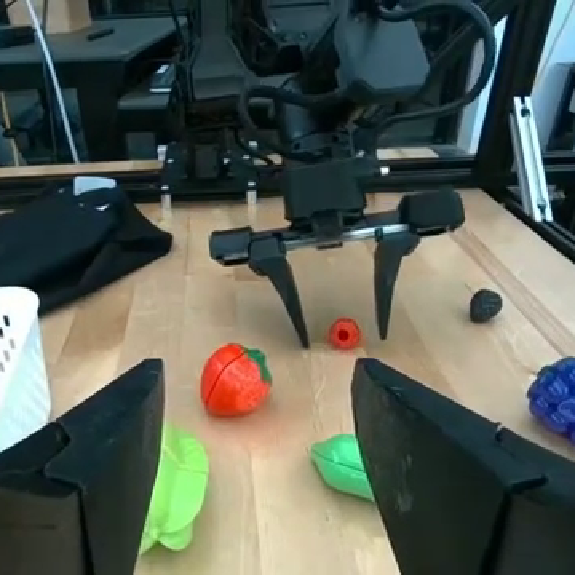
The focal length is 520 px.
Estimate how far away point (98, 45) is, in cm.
94.8
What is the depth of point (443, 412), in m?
0.08
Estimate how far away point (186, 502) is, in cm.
25.0
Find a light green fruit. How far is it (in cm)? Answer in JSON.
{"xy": [334, 452], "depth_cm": 28.3}
